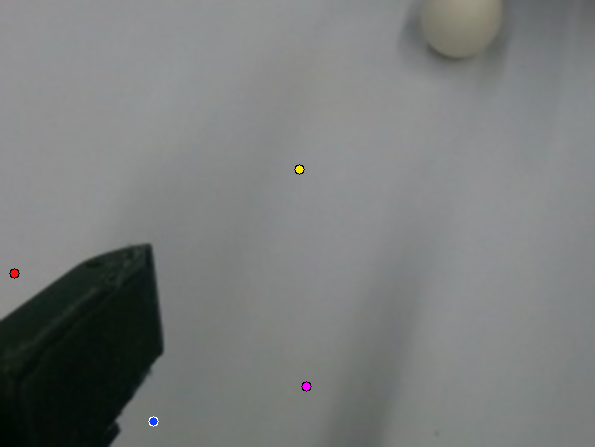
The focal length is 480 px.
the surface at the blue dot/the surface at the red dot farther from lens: the surface at the red dot
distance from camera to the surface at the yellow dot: 24.1 centimeters
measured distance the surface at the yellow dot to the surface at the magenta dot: 10.3 centimeters
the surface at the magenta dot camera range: 20.1 centimeters
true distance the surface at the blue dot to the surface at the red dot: 9.9 centimeters
